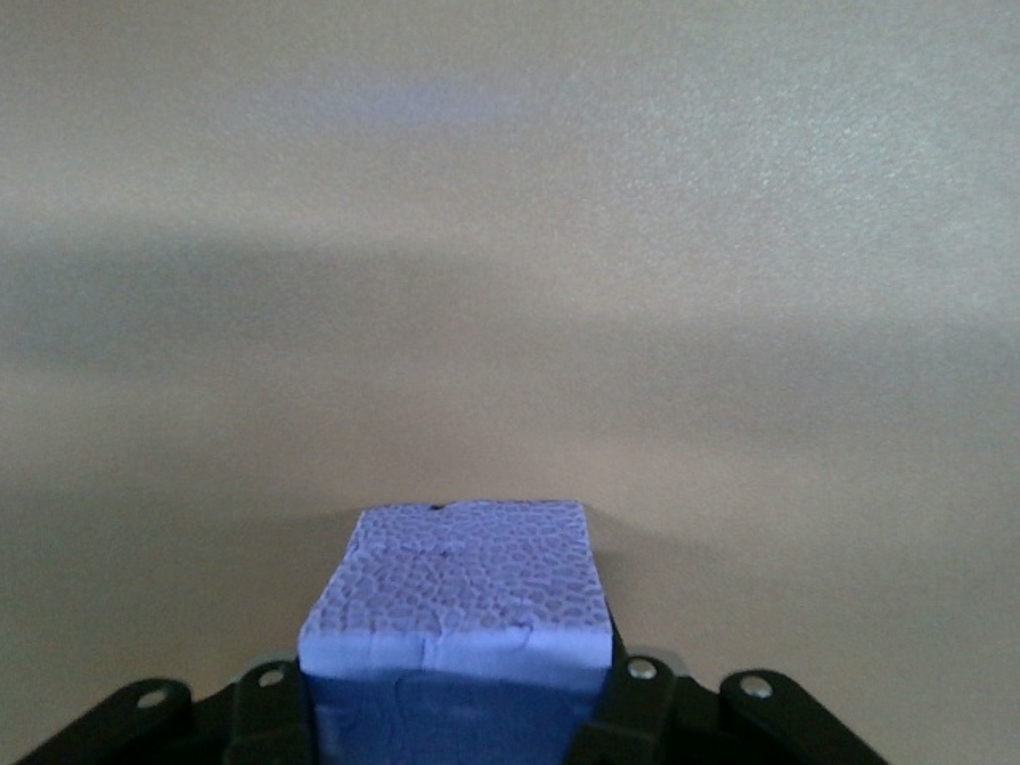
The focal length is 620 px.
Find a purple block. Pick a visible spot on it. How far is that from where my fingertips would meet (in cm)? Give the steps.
Where the fingertips would meet: pixel (473, 609), depth ≈ 16.4 cm
Purple block: pixel (455, 644), depth ≈ 10.5 cm
Ahead = object depth - fingertip depth = 10.5 - 16.4 = -5.9 cm
Right of the fingertips ≈ 0.1 cm
Down from the fingertips ≈ -1.5 cm
Straight-line distance = sqrt(ahead^2 + right^2 + down^2) = sqrt((-5.9)^2 + 0.1^2 + (-1.5)^2) = 6.1 cm
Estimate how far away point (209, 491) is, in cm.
16.4
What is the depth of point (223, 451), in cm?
16.2
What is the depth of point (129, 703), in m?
0.102
